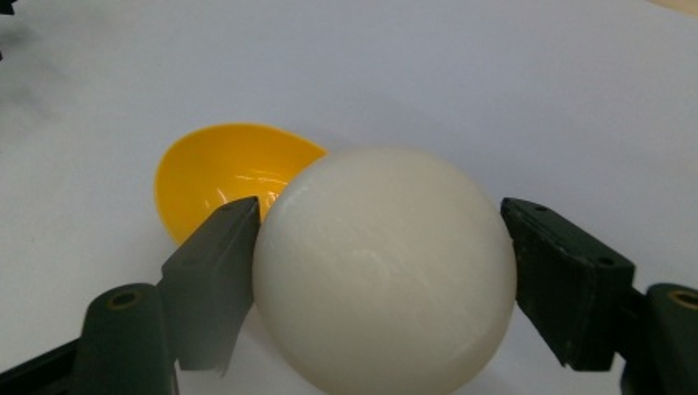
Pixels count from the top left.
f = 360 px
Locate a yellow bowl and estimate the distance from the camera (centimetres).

(226, 176), 19.7 cm

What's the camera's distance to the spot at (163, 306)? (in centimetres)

6.7

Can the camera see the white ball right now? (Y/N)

Y

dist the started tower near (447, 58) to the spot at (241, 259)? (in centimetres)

not in this picture

